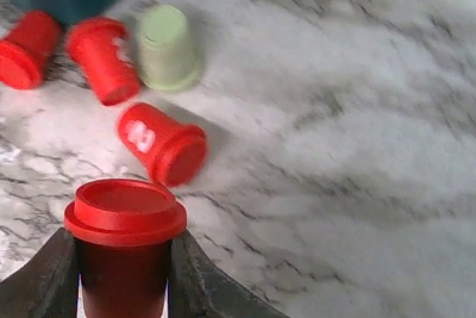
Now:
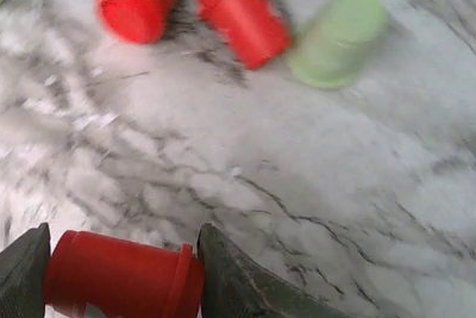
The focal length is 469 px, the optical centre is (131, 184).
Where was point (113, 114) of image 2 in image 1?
[18, 149]
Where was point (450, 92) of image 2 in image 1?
[297, 60]
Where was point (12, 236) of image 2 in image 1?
out of view
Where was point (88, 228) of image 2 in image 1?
[8, 244]
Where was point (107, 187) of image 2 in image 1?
[20, 208]
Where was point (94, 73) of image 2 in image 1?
[0, 121]
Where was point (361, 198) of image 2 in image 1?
[234, 165]
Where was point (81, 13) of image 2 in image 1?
out of view
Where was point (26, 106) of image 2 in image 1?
out of view
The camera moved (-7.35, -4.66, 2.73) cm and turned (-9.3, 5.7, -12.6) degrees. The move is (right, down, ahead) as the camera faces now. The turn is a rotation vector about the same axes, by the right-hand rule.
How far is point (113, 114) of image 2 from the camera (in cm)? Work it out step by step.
In image 1: (18, 149)
Lens distortion: small
With the camera's turn undone = (18, 149) rotated by (9.3, -5.7, 12.6) degrees = (-17, 38)
Disparity in x = -17 - 113 = -130 px
Pixels from centre = -17 - 131 = -148 px
Depth = (focal length * move right - pixels from centre * move ahead) / disparity = (469 * (-7.35) - (-148) * 2.73) / (-130) = (-3447.15 - (-404.04)) / (-130) = -3043.11 / (-130) = 23.4 cm
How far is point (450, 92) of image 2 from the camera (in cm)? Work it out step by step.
In image 1: (297, 60)
Lens distortion: too large to triangulate
Depth: about 23.1 cm
